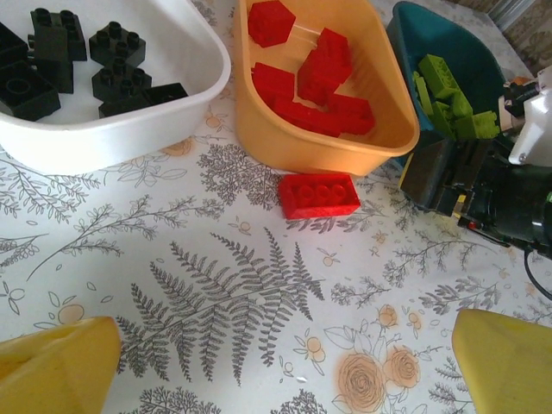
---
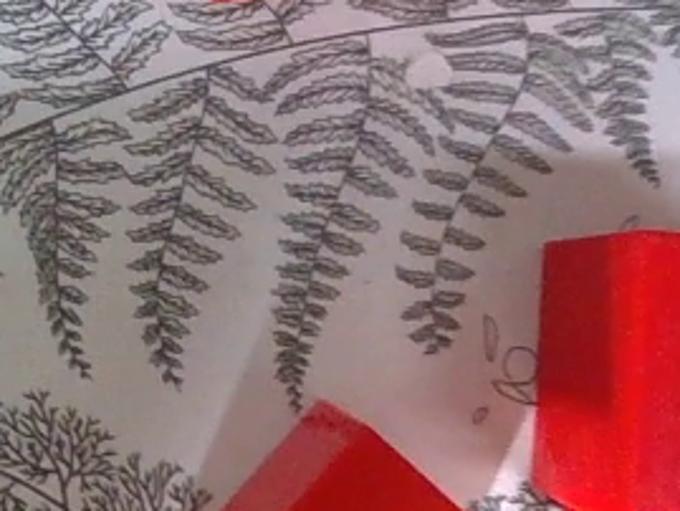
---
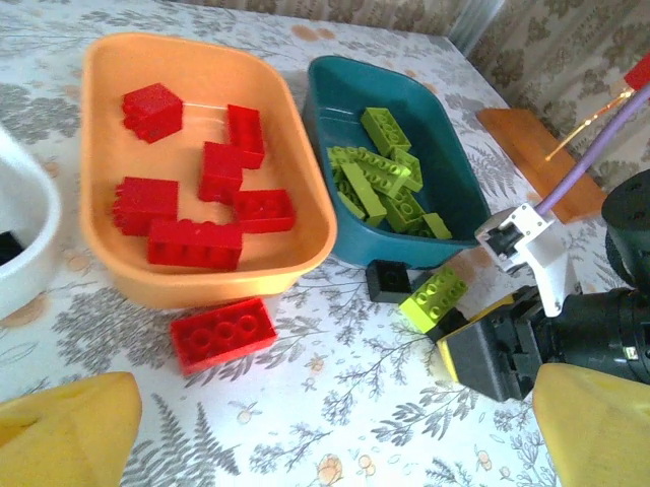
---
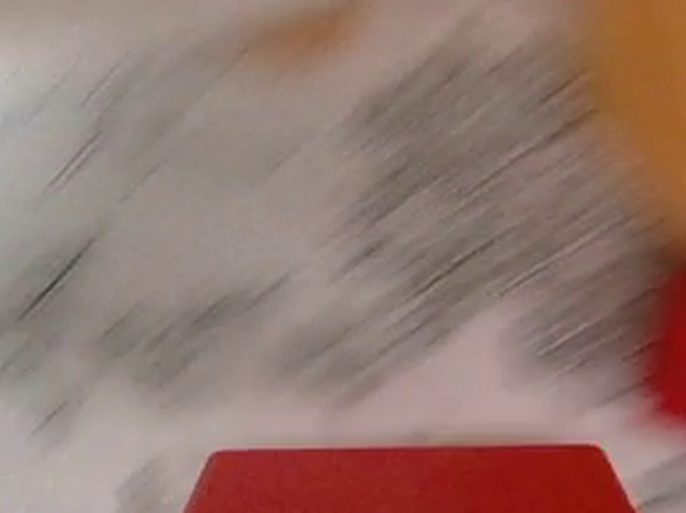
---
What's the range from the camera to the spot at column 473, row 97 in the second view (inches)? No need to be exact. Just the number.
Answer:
6
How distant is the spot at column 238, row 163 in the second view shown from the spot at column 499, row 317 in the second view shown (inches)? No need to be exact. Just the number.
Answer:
2
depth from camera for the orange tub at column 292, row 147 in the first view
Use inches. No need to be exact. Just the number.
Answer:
10
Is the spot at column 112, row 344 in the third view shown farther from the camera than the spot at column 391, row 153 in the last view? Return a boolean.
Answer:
True
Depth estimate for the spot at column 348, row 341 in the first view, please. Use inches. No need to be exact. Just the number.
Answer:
10
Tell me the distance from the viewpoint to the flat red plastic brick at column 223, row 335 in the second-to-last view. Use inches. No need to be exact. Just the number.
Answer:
10
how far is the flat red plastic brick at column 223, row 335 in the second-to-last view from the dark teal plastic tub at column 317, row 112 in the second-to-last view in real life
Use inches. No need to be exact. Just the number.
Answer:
8
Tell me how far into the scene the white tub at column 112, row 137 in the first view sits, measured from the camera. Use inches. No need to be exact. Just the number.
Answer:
8
